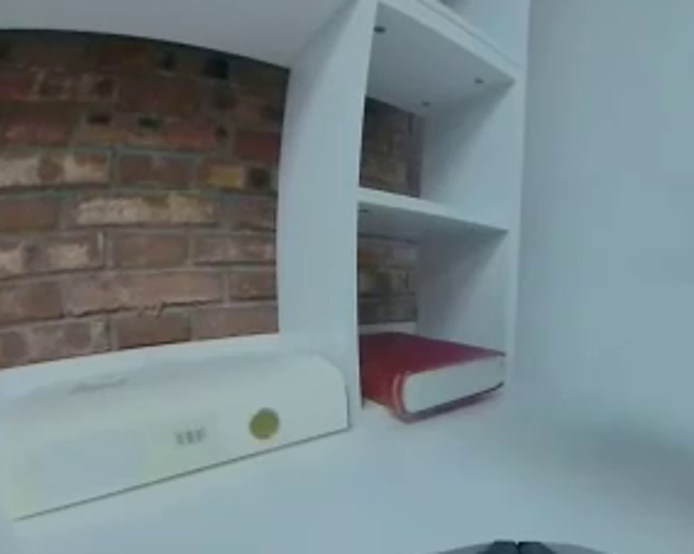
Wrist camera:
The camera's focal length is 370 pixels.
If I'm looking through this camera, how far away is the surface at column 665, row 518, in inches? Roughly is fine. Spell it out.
Six inches

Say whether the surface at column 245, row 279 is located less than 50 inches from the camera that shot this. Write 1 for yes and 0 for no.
1

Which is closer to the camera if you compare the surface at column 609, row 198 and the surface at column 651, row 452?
The surface at column 651, row 452

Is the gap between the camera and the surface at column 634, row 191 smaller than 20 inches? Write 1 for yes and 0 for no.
0

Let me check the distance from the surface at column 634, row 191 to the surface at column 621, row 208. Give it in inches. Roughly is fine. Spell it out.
Two inches

